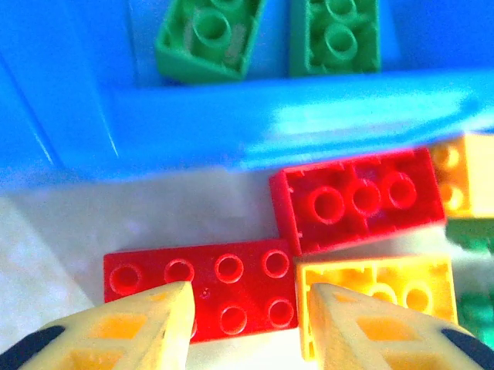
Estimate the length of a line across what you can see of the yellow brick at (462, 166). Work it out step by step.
True span ≈ 3.2 cm
Endpoints: (462, 137), (462, 217)
Apparent span = 217 - 137 = 80 px
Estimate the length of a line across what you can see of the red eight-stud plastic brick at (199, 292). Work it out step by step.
True span ≈ 3.1 cm
Endpoints: (196, 246), (203, 341)
Apparent span = sqrt((203 - 196)^2 + (341 - 246)^2) = 95 px
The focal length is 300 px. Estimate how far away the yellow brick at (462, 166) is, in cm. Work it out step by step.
Depth = focal length * true span / apparent span = 300 * 3.2 / 80 = 12.0 cm
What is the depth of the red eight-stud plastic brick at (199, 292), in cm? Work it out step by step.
Depth = focal length * true span / apparent span = 300 * 3.1 / 95 = 9.8 cm
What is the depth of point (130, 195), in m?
0.119
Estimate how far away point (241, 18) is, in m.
0.115
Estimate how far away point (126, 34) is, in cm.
12.6
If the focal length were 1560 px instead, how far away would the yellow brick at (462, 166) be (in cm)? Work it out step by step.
Depth = focal length * true span / apparent span = 1560 * 3.2 / 80 = 62.4 cm
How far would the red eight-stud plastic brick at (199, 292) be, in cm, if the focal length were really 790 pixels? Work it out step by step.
Depth = focal length * true span / apparent span = 790 * 3.1 / 95 = 25.8 cm
